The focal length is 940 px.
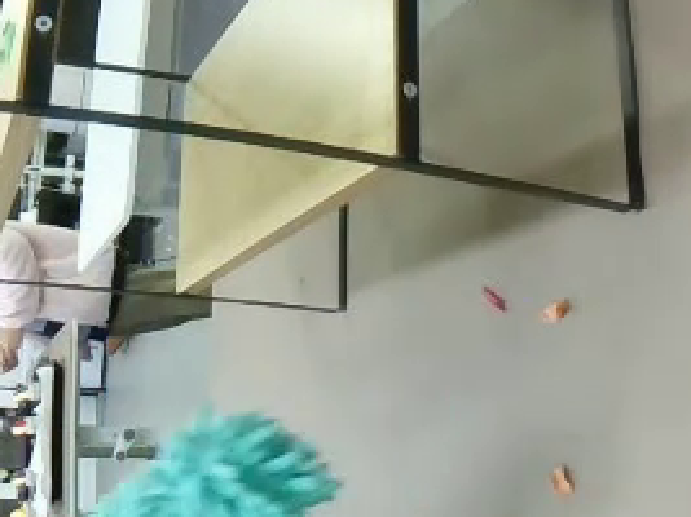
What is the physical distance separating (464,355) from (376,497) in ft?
0.574

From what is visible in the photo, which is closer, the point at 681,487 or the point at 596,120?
the point at 681,487

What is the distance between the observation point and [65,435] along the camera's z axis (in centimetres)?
223.1

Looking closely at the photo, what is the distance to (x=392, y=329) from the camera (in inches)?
30.59

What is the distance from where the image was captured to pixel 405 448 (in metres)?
0.738

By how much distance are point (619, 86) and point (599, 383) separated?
18.0cm

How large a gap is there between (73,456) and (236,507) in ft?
6.113

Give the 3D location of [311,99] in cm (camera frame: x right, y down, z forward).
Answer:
(-2.0, -9.6, 55.4)

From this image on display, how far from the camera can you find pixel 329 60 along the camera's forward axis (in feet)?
1.751

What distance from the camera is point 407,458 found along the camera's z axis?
73.0 centimetres

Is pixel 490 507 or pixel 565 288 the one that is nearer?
pixel 565 288

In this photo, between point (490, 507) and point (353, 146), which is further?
point (490, 507)

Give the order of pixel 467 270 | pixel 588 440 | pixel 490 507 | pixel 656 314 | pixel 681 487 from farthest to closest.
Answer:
pixel 467 270
pixel 490 507
pixel 588 440
pixel 656 314
pixel 681 487

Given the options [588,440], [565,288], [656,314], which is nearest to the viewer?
[656,314]

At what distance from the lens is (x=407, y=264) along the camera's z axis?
76.4cm

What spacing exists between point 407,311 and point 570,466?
0.785 feet

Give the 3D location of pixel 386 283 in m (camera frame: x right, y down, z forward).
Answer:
(0.035, 0.020, 0.792)

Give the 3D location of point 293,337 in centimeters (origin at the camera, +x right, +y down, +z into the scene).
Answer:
(-5.4, 8.2, 97.1)

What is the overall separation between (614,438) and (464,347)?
0.177 meters

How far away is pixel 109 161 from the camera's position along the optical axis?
2.233 metres

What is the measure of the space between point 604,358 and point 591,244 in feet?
0.232

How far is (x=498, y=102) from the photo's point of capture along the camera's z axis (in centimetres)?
66.4

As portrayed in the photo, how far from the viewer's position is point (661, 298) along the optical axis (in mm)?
497
